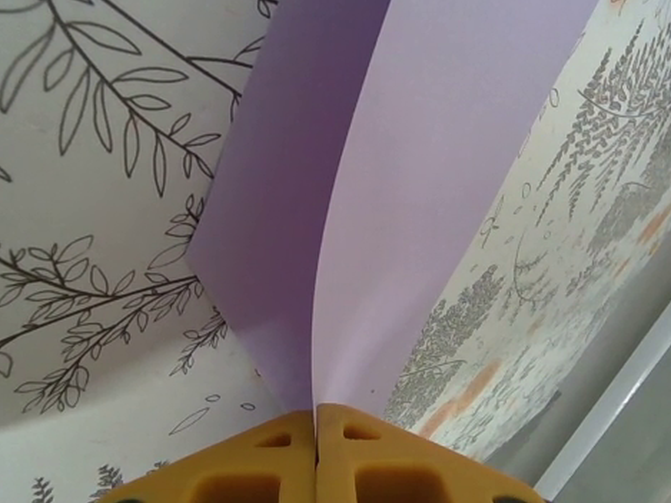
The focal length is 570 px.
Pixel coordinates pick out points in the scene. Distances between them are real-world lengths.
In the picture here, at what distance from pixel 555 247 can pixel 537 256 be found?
0.021m

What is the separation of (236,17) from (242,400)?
0.086 meters

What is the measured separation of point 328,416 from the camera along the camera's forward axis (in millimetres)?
86

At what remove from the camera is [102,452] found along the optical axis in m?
0.100

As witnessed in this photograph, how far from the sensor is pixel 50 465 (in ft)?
0.301

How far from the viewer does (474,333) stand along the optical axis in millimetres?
243

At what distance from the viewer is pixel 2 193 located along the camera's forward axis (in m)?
0.060

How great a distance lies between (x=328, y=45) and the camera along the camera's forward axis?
0.067 meters

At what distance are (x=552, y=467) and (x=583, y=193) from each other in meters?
0.635

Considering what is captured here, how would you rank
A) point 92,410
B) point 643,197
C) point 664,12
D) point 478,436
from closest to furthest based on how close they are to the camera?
1. point 92,410
2. point 664,12
3. point 643,197
4. point 478,436

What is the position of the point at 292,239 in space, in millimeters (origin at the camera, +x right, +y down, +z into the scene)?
(-6, -2, 75)

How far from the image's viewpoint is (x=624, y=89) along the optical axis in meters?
0.203

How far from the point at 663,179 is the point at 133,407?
1.245 feet

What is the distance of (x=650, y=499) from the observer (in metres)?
0.709

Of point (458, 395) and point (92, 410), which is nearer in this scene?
point (92, 410)

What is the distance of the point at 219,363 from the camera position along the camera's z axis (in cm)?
11.2

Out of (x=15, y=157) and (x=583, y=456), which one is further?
(x=583, y=456)

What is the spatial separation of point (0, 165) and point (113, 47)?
18 mm

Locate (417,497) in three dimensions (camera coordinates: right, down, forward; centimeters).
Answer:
(1.0, 3.2, 7.4)

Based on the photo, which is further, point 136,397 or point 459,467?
point 136,397

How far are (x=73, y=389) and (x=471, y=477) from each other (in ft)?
0.194

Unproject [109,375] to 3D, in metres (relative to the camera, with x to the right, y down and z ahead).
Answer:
(-0.036, 0.020, 0.090)

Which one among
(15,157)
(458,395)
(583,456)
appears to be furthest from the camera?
(583,456)
